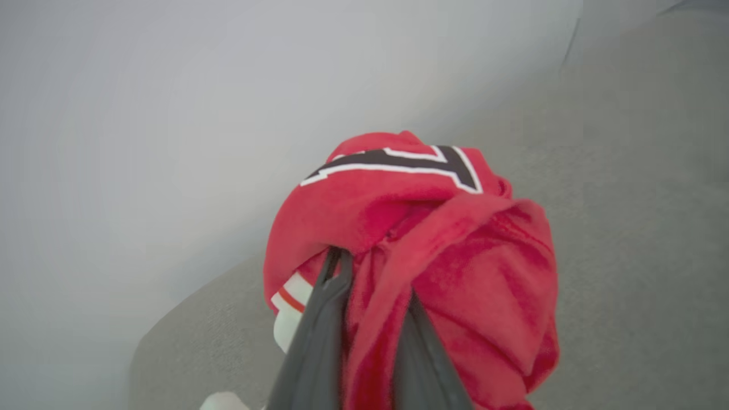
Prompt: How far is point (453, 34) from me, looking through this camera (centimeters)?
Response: 41.7

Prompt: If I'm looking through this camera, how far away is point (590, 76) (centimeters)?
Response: 38.7

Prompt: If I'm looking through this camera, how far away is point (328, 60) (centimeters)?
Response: 35.9

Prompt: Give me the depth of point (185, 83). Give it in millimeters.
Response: 301

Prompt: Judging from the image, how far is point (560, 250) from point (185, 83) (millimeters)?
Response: 433

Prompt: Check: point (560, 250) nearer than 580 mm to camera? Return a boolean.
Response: true

